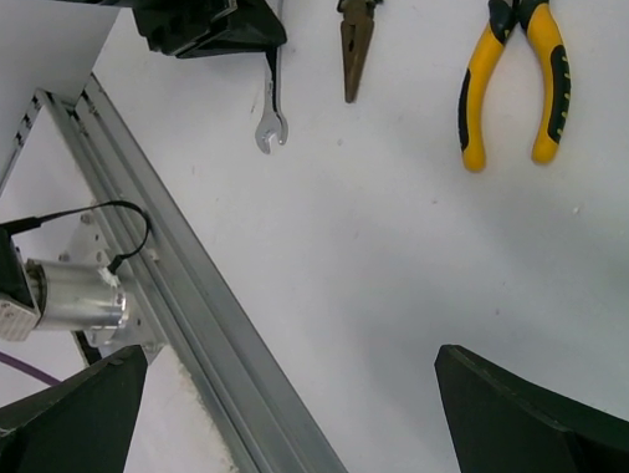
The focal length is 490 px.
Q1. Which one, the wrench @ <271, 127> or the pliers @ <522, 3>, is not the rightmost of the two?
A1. the wrench

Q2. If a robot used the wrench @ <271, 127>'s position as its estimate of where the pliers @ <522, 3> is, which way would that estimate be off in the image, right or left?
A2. left

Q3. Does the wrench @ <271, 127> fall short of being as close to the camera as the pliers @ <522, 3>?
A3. yes

